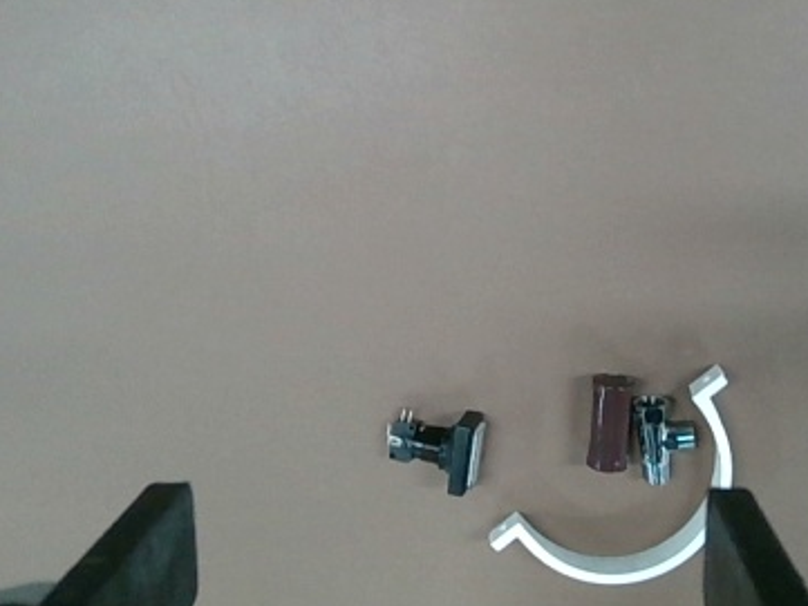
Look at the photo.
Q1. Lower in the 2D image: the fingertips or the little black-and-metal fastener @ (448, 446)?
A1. In the 2D image, the fingertips appear lower than the little black-and-metal fastener @ (448, 446).

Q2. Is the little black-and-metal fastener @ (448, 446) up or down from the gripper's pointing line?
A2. It's down in the gripper's frame.

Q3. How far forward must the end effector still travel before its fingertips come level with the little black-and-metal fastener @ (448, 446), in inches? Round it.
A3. That'd be 16 in.

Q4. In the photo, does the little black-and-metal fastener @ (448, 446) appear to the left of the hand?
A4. Yep.

